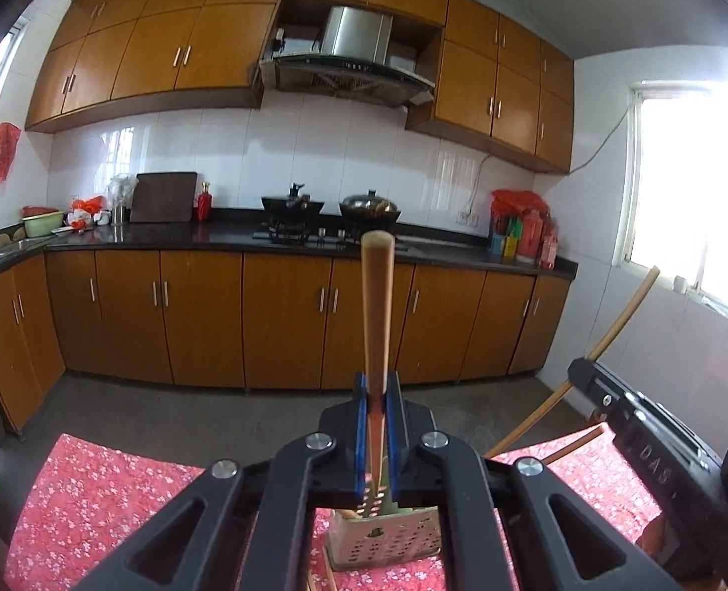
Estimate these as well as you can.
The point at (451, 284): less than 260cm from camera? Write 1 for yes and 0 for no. 1
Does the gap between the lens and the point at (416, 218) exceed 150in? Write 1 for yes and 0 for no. 0
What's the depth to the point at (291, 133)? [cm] I'd estimate 153.3cm.
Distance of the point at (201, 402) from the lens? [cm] Roughly 125.1cm from the viewpoint.
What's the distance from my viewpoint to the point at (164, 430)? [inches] Estimated at 40.0in.
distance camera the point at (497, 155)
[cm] Close to 180.2cm.
